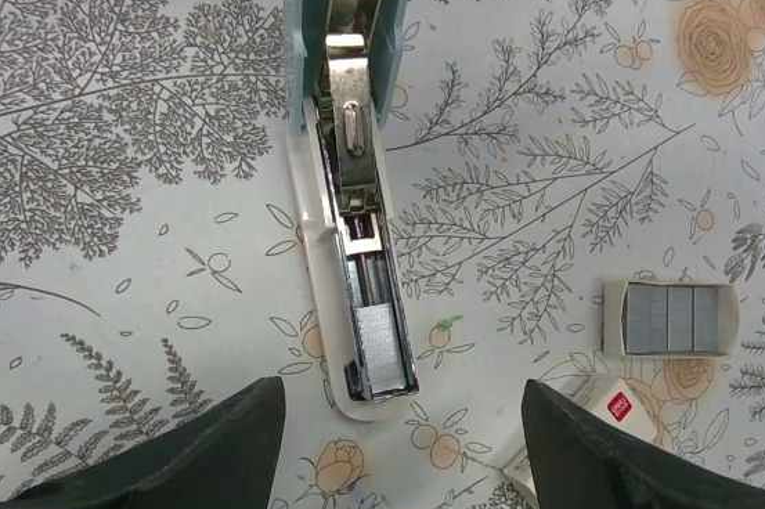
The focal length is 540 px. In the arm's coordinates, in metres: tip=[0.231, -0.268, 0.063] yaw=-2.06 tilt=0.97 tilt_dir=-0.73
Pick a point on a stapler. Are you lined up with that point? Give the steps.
Stapler: at (343, 32)
Going straight down, the gripper lands at: (385, 388)
Gap right in the image ≈ -0.020 m
Gap up in the image ≈ 0.091 m
Image right, in the arm's axes = (cos(yaw), sin(yaw)) = (cos(-2.06), sin(-2.06)) = (-0.470, -0.883)
Image up, in the arm's axes = (-sin(yaw), cos(yaw)) = (0.883, -0.470)
Move = gap right × image right + gap up × image up = -0.020 × (-0.470, -0.883) + 0.091 × (0.883, -0.470) = (0.090, -0.025) m
New position = tip + move = (0.231, -0.268) + (0.090, -0.025) = (0.321, -0.293) m
Length of the move = √(0.090² + (-0.025)²) = 0.093 m
Lined up (within 0.02 m)? 0.093 ≥ 0.02, so no
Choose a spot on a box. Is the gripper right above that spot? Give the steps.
Box: at (605, 394)
Going straight down, the gripper lands at: (385, 388)
Gap right in the image ≈ 0.086 m
Gap up in the image ≈ -0.003 m
Image right, in the arm's axes = (cos(yaw), sin(yaw)) = (cos(-2.06), sin(-2.06)) = (-0.470, -0.883)
Image up, in the arm's axes = (-sin(yaw), cos(yaw)) = (0.883, -0.470)
Move = gap right × image right + gap up × image up = 0.086 × (-0.470, -0.883) + (-0.003) × (0.883, -0.470) = (-0.043, -0.075) m
New position = tip + move = (0.231, -0.268) + (-0.043, -0.075) = (0.188, -0.343) m
Length of the move = √((-0.043)² + (-0.075)²) = 0.086 m
Lined up (within 0.02 m)? 0.086 ≥ 0.02, so no
